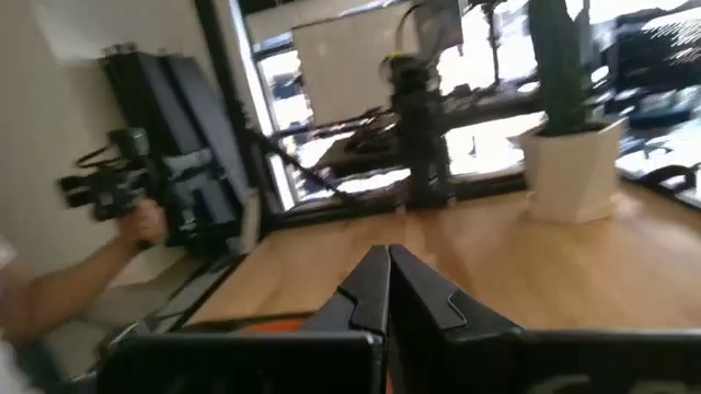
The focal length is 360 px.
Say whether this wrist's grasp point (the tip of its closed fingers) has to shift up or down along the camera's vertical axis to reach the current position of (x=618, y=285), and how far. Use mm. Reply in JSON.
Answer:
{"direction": "down", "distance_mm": 77}

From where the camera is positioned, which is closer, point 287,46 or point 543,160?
point 543,160

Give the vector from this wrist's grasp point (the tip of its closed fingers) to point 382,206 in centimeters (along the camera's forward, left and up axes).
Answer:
(66.7, -5.1, 0.1)

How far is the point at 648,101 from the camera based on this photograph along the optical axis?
2859 millimetres

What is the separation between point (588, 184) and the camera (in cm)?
51.1

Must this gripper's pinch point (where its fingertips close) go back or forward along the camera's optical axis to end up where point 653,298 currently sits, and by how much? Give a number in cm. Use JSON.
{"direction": "forward", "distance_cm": 24.4}

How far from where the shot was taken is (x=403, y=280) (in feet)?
0.267

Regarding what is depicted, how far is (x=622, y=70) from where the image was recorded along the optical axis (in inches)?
84.67

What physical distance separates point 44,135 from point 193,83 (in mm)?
1059

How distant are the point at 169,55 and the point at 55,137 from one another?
1035 millimetres

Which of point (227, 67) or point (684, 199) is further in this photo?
point (227, 67)

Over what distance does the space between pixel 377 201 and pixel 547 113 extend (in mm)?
374

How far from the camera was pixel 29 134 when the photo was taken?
2.069 m

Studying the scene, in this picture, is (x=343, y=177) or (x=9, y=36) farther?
(x=9, y=36)

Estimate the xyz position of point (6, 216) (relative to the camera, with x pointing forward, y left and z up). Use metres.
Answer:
(2.087, 2.070, -0.106)

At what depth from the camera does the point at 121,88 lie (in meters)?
2.456

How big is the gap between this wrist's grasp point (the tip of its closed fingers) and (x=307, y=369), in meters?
0.076

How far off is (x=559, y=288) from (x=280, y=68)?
356.9 centimetres

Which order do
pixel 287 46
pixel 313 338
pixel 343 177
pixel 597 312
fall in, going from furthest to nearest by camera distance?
pixel 287 46 → pixel 343 177 → pixel 597 312 → pixel 313 338

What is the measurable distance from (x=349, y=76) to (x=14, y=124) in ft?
7.996

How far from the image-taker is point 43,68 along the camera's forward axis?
2.052m

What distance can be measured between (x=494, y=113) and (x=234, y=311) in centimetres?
94.4

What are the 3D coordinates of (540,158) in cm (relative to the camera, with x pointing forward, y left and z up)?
(52.6, -27.7, 6.0)

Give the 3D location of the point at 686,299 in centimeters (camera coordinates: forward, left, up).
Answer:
(34.4, -32.4, -9.9)

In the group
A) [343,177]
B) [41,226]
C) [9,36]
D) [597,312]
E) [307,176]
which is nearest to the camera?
[597,312]

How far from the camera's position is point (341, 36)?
10.737ft

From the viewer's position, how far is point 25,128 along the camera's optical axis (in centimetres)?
205.6
